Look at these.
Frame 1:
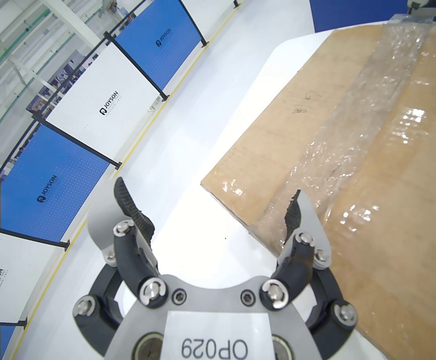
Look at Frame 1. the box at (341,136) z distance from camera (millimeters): 152
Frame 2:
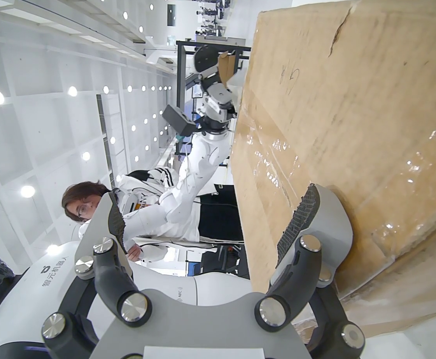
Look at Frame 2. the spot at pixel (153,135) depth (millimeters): 6956
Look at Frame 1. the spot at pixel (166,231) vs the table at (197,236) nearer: table at (197,236)
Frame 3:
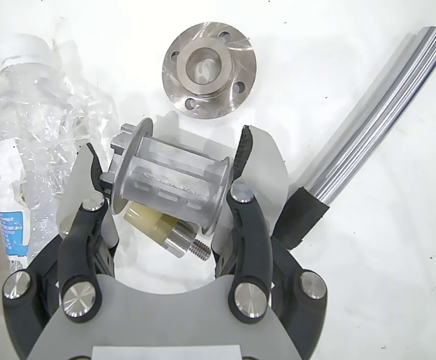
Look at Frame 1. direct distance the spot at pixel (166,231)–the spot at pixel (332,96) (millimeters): 423
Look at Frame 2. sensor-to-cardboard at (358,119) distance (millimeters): 93
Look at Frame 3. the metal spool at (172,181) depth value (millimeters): 93
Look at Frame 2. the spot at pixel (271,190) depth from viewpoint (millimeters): 187
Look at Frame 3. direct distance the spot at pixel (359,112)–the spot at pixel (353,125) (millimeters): 8
